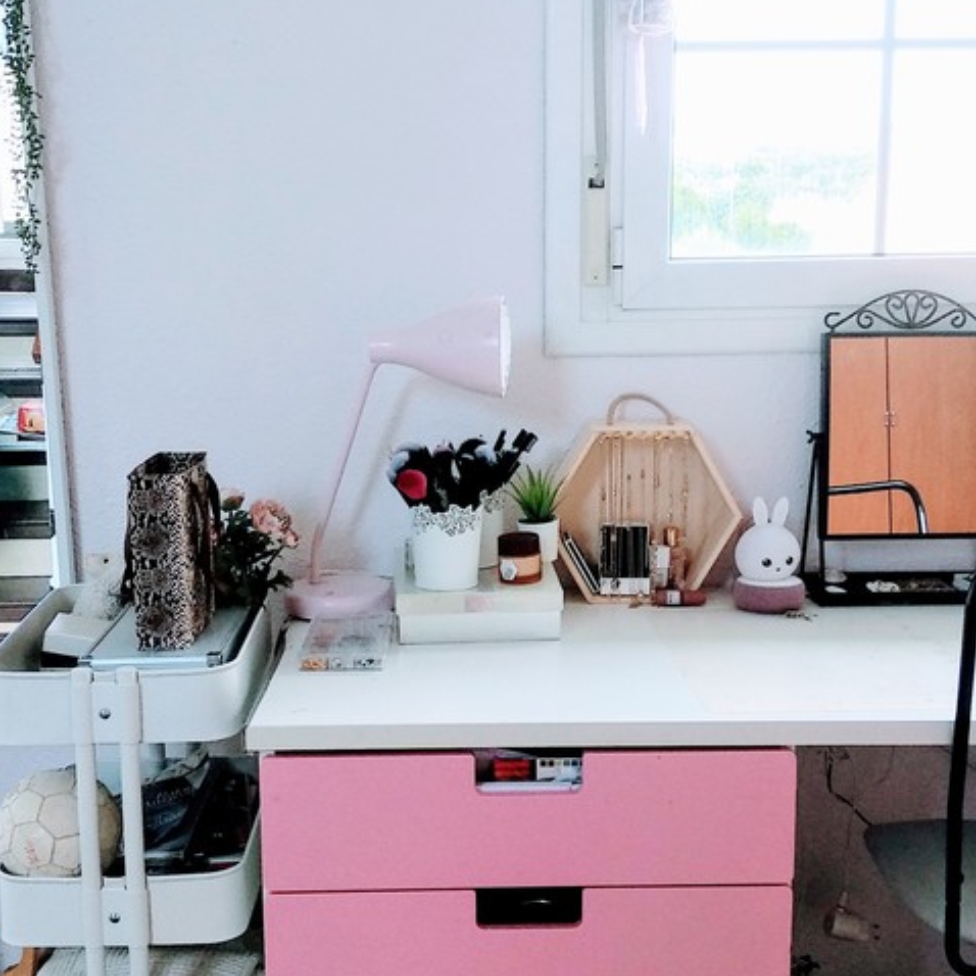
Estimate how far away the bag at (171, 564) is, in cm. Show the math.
Endpoints: (173, 452), (167, 652)
Real size ≈ 26.0 cm
Size in the image = √((173 - 167)² + (652 - 452)²) = 200 px
Focal length ≈ 1570 px
Distance from the camera = focal length × real size / size in the image = 1570 × 26.0 / 200 = 204.1 cm
